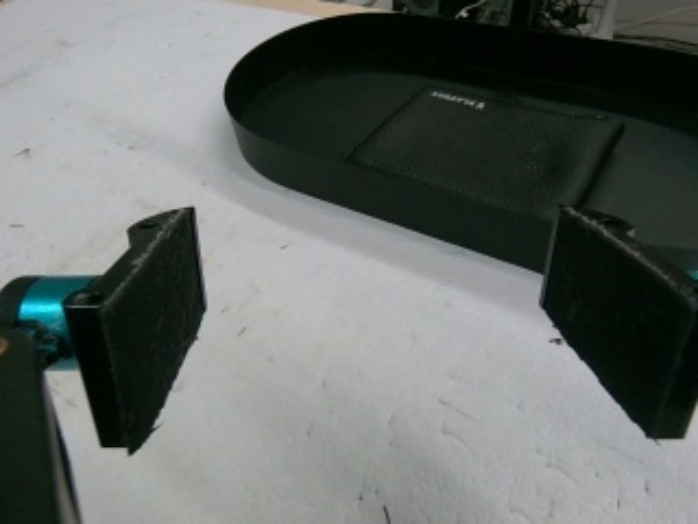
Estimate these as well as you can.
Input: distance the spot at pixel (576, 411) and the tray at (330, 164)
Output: 142 millimeters.
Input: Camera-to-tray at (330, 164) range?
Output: 221 millimeters.
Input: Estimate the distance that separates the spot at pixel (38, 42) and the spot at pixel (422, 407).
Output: 478 millimeters.
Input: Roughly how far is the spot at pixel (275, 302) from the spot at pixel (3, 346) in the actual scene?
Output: 135 millimeters.
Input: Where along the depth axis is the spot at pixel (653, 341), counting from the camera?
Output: 79 millimeters.
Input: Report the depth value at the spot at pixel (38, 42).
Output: 425 millimeters.
